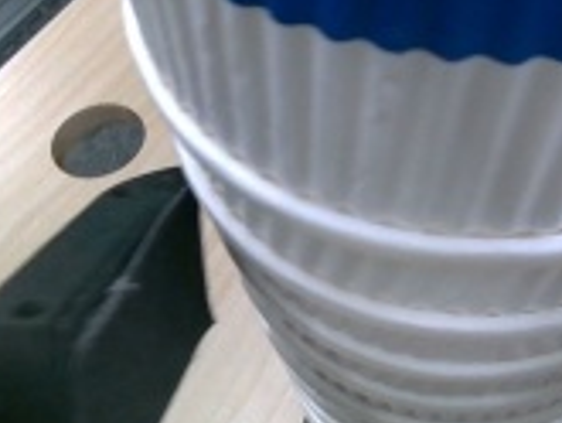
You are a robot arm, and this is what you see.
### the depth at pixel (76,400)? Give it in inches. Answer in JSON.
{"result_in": 2.8}

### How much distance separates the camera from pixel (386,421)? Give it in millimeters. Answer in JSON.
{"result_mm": 99}

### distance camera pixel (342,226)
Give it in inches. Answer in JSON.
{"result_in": 2.5}

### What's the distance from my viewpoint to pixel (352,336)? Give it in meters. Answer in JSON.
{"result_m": 0.077}

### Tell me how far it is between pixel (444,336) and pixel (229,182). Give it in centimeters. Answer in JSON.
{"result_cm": 2.5}

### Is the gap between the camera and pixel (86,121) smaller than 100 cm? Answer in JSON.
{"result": true}

